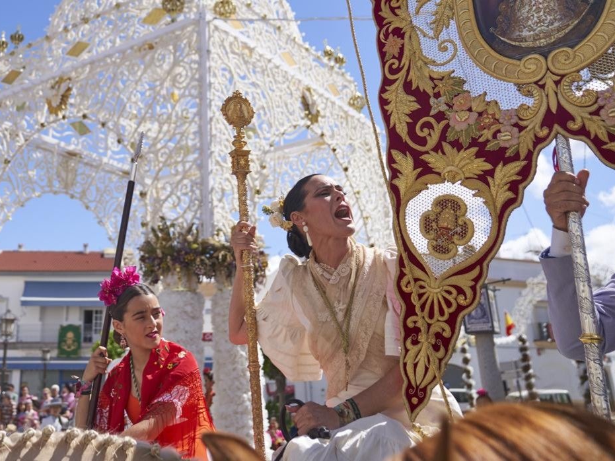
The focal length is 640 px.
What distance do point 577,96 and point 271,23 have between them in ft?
20.8

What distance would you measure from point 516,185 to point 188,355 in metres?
1.62

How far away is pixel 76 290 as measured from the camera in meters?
30.7

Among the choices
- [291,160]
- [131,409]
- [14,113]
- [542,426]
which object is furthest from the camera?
[291,160]

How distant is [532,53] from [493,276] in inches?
1019

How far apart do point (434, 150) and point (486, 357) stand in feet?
36.7

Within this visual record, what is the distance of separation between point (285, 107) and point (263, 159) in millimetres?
672

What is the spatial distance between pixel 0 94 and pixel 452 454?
9.07 meters

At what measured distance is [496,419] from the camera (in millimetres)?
518

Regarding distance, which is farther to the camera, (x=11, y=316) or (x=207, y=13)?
(x=11, y=316)

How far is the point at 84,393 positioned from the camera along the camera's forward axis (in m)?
2.66

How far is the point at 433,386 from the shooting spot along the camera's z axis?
5.95 feet

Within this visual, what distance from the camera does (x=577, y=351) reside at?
1.78 m

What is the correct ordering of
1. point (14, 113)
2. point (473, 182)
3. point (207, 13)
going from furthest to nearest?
point (14, 113) > point (207, 13) > point (473, 182)

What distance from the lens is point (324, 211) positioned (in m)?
2.23

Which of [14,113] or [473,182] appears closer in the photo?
[473,182]

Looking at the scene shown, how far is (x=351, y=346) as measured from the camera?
2078 mm

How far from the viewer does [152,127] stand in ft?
26.2

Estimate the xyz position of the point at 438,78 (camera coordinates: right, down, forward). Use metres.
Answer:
(0.40, -0.47, 1.97)

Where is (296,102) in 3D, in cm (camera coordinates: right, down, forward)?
(-13, -155, 772)

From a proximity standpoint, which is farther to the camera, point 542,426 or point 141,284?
point 141,284

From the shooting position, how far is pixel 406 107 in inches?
78.9

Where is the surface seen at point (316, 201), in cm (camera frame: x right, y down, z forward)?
(3, -10, 225)
